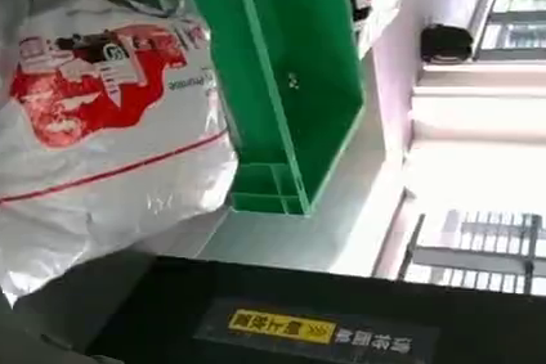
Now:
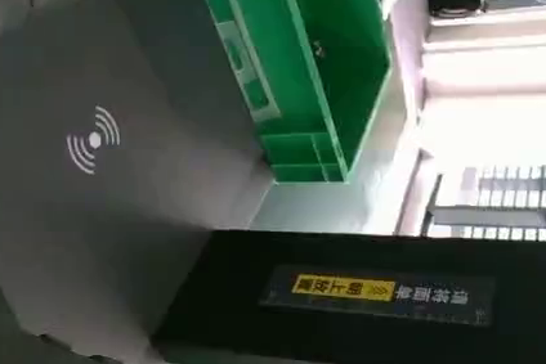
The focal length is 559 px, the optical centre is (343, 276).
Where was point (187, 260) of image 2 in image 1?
[124, 286]
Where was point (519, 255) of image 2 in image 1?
[466, 305]
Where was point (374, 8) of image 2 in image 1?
[349, 45]
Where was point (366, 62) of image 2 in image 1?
[340, 98]
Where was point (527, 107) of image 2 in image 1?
[511, 156]
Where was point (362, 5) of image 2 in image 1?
[338, 42]
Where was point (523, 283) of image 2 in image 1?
[468, 335]
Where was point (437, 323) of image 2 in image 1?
out of view
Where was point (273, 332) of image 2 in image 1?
out of view
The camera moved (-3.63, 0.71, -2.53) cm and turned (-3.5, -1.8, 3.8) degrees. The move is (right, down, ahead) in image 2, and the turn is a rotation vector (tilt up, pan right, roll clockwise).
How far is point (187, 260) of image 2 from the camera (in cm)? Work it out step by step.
Same point in image 1: (124, 286)
Lens distortion: small
Without the rotation = (124, 286) rotated by (3.5, 1.8, -3.8) degrees = (144, 266)
Disparity in x = 144 - 187 = -43 px
Pixels from centre = 144 - 343 = -199 px
Depth = (focal length * move right - pixels from centre * move ahead) / disparity = (559 * (-3.63) - (-199) * (-2.53)) / (-43) = (-2029.17 - 503.47) / (-43) = -2532.64 / (-43) = 58.9 cm
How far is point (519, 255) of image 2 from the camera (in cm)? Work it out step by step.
Same point in image 1: (466, 305)
Lens distortion: small
Without the rotation = (466, 305) rotated by (3.5, 1.8, -3.8) degrees = (485, 262)
Disparity in x = 485 - 519 = -34 px
Pixels from centre = 485 - 343 = 142 px
Depth = (focal length * move right - pixels from centre * move ahead) / disparity = (559 * (-3.63) - 142 * (-2.53)) / (-34) = (-2029.17 - (-359.26)) / (-34) = -1669.91 / (-34) = 49.1 cm
